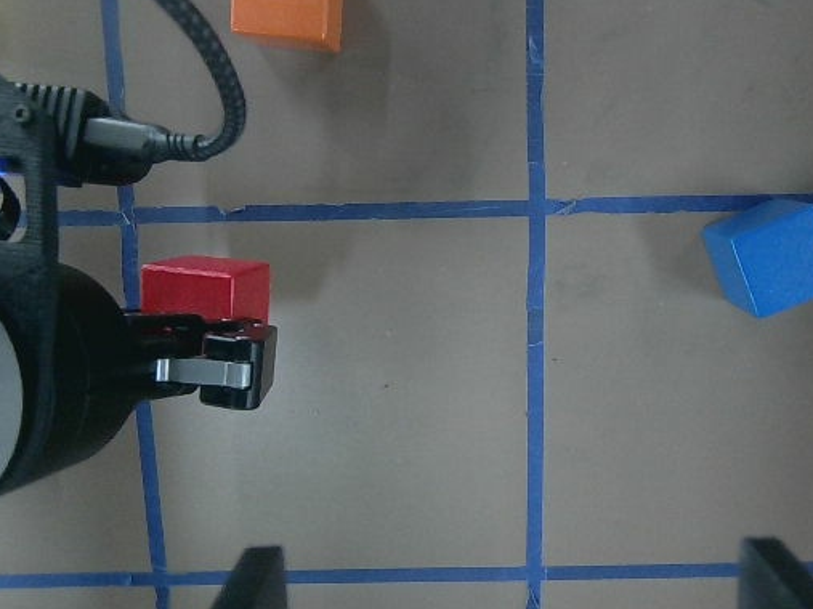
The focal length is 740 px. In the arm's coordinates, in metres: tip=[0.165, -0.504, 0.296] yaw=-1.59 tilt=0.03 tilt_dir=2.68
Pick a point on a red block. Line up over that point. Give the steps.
Red block: at (215, 289)
Going straight down, the gripper lands at: (479, 326)
Error right in the picture ≈ -0.125 m
Error up in the picture ≈ 0.038 m
Picture right, in the arm's axes = (cos(yaw), sin(yaw)) = (cos(-1.59), sin(-1.59)) = (-0.019, -1.000)
Picture up, in the arm's axes = (-sin(yaw), cos(yaw)) = (1.000, -0.019)
Move = error right × picture right + error up × picture up = -0.125 × (-0.019, -1.000) + 0.038 × (1.000, -0.019) = (0.040, 0.124) m
Goal = tip + move = (0.165, -0.504) + (0.040, 0.124) = (0.205, -0.380) m
Distance to move = √(0.040² + 0.124²) = 0.130 m
Lined up before moving (within 0.02 m)? 0.130 ≥ 0.02, so no
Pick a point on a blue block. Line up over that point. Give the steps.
Blue block: at (772, 254)
Going straight down, the gripper lands at: (479, 326)
Error right in the picture ≈ 0.156 m
Error up in the picture ≈ 0.046 m
Picture right, in the arm's axes = (cos(yaw), sin(yaw)) = (cos(-1.59), sin(-1.59)) = (-0.019, -1.000)
Picture up, in the arm's axes = (-sin(yaw), cos(yaw)) = (1.000, -0.019)
Move = error right × picture right + error up × picture up = 0.156 × (-0.019, -1.000) + 0.046 × (1.000, -0.019) = (0.043, -0.157) m
Goal = tip + move = (0.165, -0.504) + (0.043, -0.157) = (0.208, -0.661) m
Distance to move = √(0.043² + (-0.157)²) = 0.163 m
Lined up before moving (within 0.02 m)? 0.163 ≥ 0.02, so no
